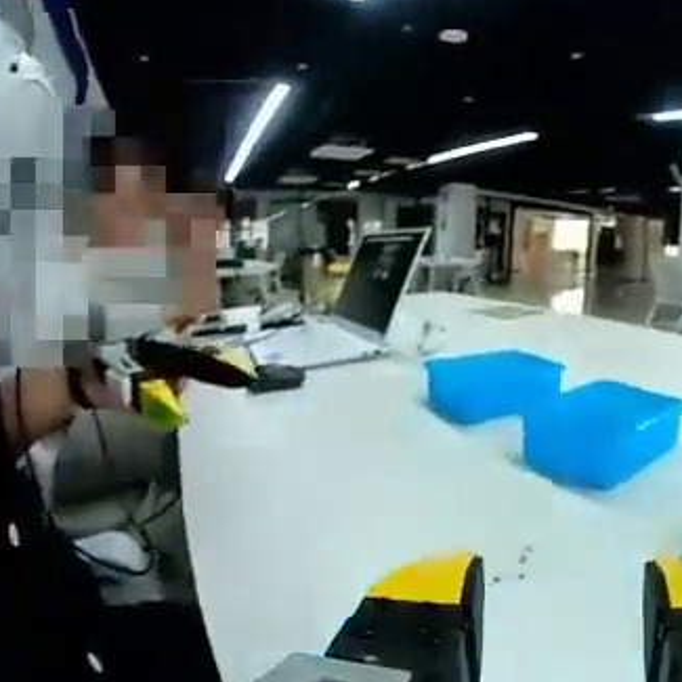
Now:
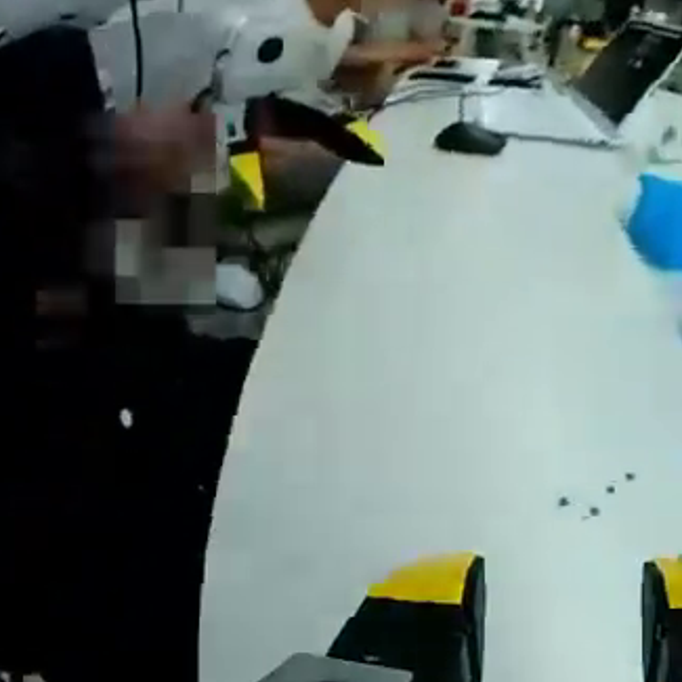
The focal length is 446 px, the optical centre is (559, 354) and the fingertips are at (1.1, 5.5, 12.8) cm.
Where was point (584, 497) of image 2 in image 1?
[508, 571]
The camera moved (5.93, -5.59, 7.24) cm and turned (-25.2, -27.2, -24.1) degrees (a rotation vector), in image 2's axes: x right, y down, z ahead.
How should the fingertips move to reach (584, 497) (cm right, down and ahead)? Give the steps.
In image 1: (508, 571)
Lens distortion: too large to triangulate
Depth ≈ 23.9 cm
Right of the camera ≈ 1.4 cm
Down from the camera ≈ 8.0 cm
Offset = (right, down, depth) − fingertips = (1.4, 8.0, 23.9) − (1.1, 5.5, 12.8) = (0.3, 2.5, 11.1) cm
Between the fingers? no
